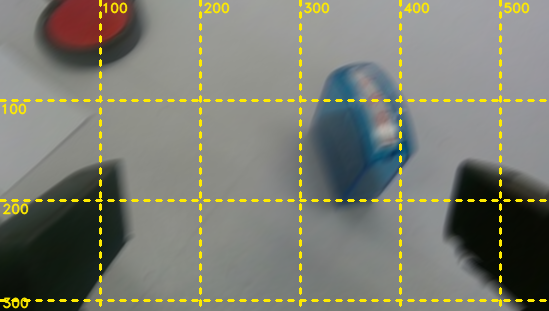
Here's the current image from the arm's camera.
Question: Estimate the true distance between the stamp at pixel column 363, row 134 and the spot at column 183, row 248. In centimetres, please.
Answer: 10.2 cm

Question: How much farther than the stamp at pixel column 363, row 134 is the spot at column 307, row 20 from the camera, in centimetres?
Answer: 10.4 cm

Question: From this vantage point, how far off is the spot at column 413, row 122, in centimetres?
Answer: 19.8 cm

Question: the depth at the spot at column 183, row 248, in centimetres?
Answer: 16.1 cm

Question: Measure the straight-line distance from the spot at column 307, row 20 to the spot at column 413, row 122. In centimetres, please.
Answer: 10.3 cm

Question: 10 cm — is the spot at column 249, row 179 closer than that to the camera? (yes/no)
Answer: No

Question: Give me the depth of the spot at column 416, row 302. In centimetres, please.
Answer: 15.4 cm

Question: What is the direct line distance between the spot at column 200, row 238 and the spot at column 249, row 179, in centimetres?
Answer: 4.0 cm

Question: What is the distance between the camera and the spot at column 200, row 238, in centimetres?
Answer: 16.4 cm

